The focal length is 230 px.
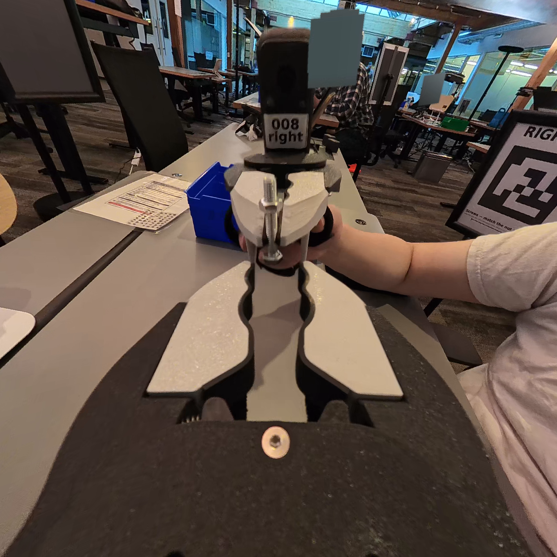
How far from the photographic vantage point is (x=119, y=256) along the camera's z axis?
0.42 meters

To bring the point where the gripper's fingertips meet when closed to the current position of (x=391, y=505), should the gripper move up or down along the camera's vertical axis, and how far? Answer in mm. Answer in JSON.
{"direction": "down", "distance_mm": 48}

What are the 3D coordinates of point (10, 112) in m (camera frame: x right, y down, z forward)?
(-3.251, -2.017, 2.833)

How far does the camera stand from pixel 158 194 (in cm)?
62.3

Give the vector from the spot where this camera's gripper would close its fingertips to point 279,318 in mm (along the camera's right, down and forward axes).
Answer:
(3, 73, 230)

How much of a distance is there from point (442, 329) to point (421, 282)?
26.5 cm

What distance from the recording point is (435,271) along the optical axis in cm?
37.2

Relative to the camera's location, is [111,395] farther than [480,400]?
No

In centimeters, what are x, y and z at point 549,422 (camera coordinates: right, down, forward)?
(31.5, 16.7, 27.1)

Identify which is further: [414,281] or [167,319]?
[414,281]

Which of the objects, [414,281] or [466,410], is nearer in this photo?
[466,410]

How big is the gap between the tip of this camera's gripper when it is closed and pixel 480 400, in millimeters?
408

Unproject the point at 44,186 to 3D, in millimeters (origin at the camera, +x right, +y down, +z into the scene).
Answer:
(-1938, -766, 1938)

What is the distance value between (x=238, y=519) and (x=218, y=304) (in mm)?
63

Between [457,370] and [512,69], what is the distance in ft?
22.80

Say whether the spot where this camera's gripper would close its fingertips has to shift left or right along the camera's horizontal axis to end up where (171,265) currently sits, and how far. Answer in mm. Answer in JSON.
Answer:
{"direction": "left", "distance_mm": 195}

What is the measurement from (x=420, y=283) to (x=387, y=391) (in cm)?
38.8

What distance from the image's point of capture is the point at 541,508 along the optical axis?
0.25 m

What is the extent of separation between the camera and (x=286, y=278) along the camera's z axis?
17.82 inches

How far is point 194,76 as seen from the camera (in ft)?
10.70

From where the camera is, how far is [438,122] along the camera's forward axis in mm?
3772

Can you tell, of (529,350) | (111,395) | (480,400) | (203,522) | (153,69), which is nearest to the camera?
(203,522)

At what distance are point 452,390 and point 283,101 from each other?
1.338 ft

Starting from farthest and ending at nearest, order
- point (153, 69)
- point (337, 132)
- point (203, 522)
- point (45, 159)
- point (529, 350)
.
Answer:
point (337, 132) → point (45, 159) → point (153, 69) → point (529, 350) → point (203, 522)

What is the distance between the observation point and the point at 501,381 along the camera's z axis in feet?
1.07

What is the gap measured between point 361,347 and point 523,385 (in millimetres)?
381

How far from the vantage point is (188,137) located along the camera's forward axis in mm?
3597
